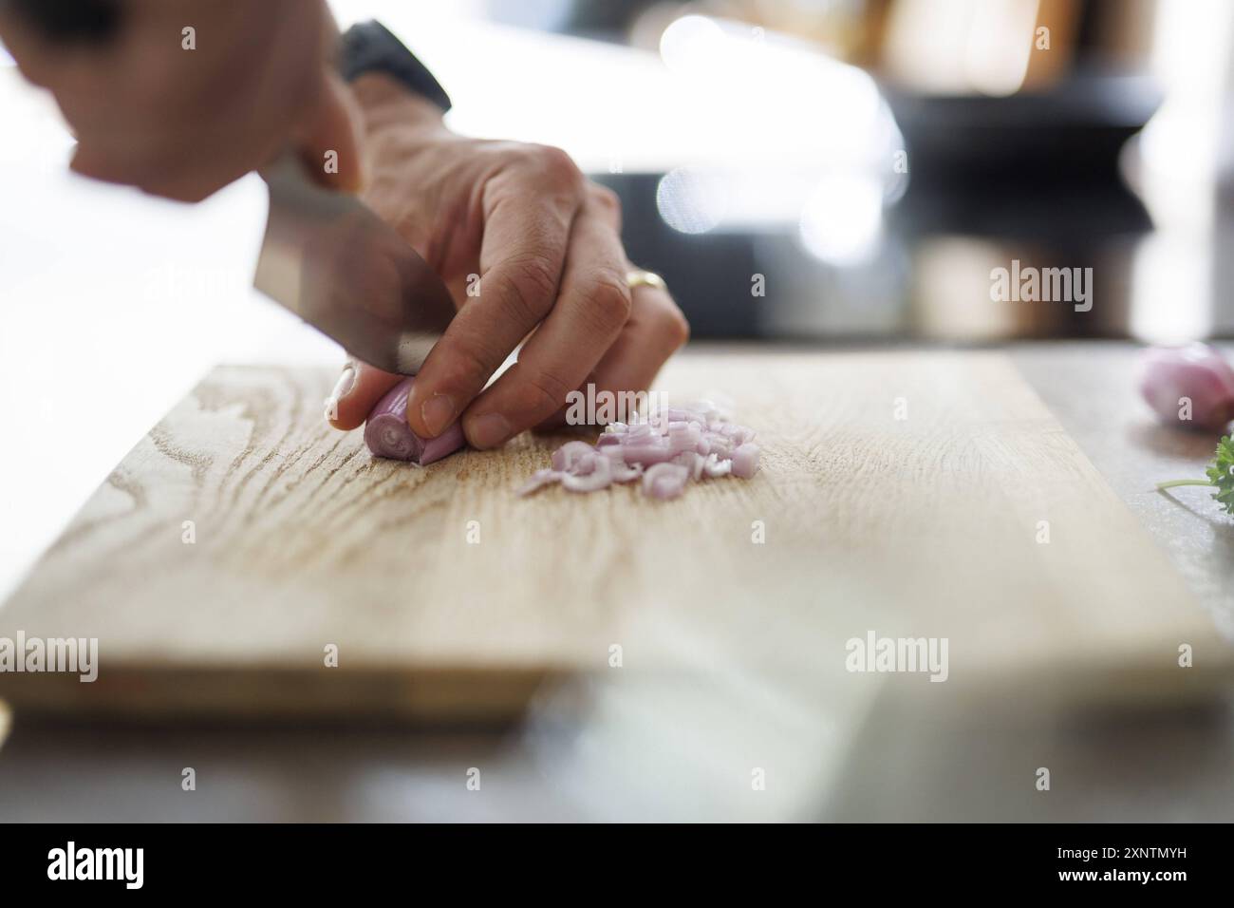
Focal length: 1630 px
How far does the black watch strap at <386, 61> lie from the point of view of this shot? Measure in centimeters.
57.5 cm
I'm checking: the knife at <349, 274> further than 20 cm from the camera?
Yes
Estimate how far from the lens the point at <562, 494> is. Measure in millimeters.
445 mm
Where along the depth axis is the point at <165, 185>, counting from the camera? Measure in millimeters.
388 mm
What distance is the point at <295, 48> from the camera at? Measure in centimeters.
38.6 cm
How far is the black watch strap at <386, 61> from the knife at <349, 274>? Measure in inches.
6.0 in
